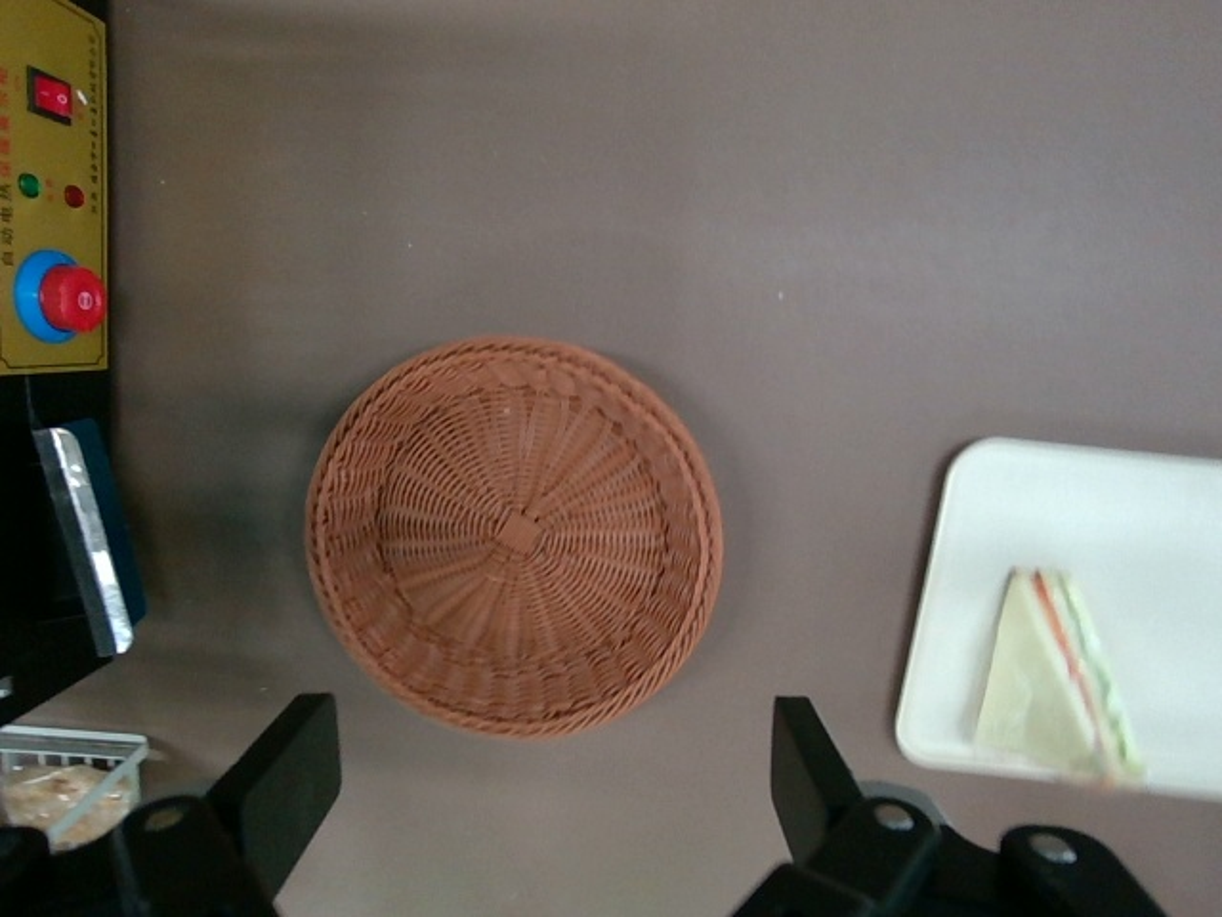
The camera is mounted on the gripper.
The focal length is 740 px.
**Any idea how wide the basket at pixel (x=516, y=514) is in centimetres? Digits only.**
28.8

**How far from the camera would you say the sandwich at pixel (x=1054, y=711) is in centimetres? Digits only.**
58.2

